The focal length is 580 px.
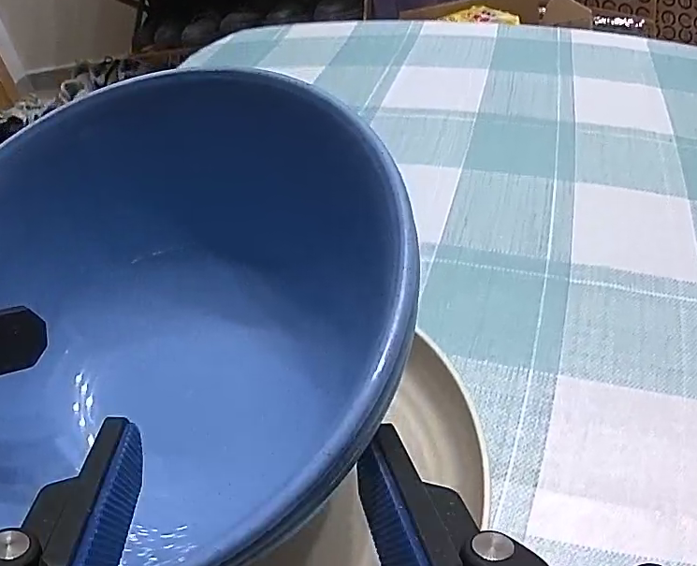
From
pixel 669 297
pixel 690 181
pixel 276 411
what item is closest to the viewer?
pixel 276 411

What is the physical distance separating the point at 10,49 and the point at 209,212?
223.0 cm

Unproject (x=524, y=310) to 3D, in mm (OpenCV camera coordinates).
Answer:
(87, 13, 275)

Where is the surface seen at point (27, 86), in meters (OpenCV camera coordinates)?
(-1.245, -0.802, 1.930)

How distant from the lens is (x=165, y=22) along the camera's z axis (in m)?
1.30

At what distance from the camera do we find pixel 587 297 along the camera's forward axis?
27.3 cm

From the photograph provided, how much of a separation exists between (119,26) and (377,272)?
1.88 meters

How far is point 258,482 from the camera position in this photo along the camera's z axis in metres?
0.16

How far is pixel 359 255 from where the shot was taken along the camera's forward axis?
0.524 ft

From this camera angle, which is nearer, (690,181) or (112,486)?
(112,486)

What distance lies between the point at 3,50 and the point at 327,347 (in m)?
2.28

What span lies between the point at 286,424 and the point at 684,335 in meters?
0.20

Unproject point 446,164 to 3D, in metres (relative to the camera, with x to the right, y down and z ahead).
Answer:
(0.066, -0.077, 0.369)

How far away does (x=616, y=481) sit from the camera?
8.06 inches

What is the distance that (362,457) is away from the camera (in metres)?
0.12

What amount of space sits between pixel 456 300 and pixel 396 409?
8.8 centimetres

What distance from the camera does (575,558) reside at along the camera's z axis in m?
0.19

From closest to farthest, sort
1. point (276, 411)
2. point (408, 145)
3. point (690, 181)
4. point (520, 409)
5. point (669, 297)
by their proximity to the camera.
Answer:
point (276, 411)
point (520, 409)
point (669, 297)
point (690, 181)
point (408, 145)

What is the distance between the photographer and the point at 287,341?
0.18 meters

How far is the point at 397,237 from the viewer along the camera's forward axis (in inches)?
5.08

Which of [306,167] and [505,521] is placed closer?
[306,167]

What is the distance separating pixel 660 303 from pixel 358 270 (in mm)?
188

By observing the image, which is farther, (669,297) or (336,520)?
(669,297)
